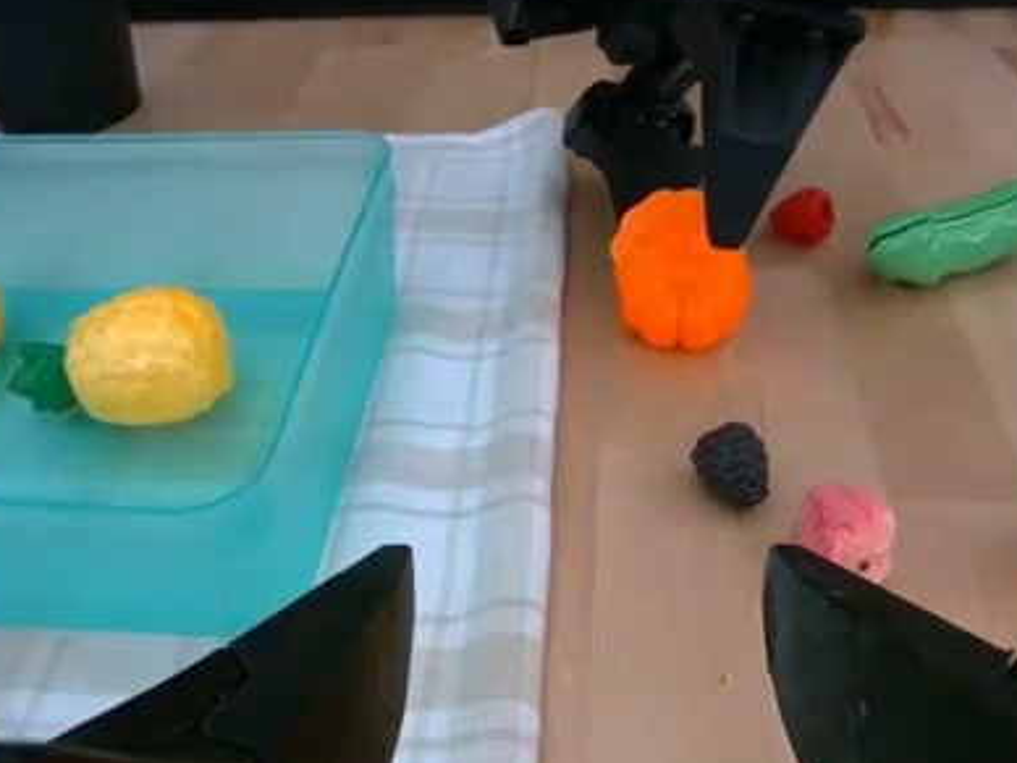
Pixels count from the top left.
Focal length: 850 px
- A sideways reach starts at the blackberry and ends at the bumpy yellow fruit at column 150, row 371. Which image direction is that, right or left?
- Left
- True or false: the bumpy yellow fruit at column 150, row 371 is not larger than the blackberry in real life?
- False
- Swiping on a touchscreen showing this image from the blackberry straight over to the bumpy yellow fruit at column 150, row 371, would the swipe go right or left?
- Left
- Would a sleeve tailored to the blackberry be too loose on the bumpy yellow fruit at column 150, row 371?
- No
